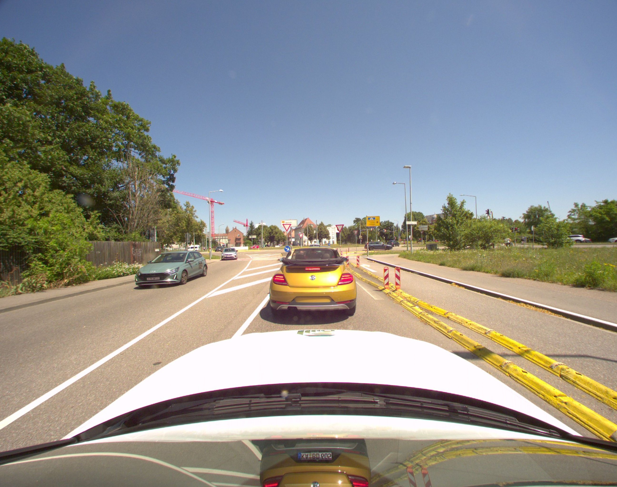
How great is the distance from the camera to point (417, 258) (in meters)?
16.4

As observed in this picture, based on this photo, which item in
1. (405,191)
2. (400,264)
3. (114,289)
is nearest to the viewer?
(114,289)

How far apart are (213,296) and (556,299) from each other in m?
8.83

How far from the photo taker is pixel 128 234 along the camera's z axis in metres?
16.4

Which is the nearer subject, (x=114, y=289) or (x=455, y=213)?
(x=114, y=289)

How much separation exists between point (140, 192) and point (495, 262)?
894 inches

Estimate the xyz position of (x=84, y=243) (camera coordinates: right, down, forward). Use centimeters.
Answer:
(-1051, 5, 1062)

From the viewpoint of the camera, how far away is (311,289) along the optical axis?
4.43 m

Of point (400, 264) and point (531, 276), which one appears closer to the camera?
point (531, 276)

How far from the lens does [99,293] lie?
28.2 ft

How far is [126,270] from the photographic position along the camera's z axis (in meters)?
13.2

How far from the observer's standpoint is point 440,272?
10.4m

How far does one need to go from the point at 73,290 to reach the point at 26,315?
332 cm

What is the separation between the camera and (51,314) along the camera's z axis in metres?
5.92

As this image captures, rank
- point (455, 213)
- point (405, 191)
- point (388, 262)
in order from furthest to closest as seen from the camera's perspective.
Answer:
point (405, 191) → point (455, 213) → point (388, 262)

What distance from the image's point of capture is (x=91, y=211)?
621 inches

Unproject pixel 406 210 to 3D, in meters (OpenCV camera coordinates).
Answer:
(13.16, -4.44, 32.52)

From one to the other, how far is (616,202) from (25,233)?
74497 millimetres

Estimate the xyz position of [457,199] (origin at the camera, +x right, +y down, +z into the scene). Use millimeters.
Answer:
(14312, -4139, 22823)

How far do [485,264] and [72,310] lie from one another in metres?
14.6

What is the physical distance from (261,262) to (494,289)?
16967 mm

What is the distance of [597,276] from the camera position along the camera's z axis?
6.19 m

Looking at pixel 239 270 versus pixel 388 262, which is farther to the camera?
pixel 388 262
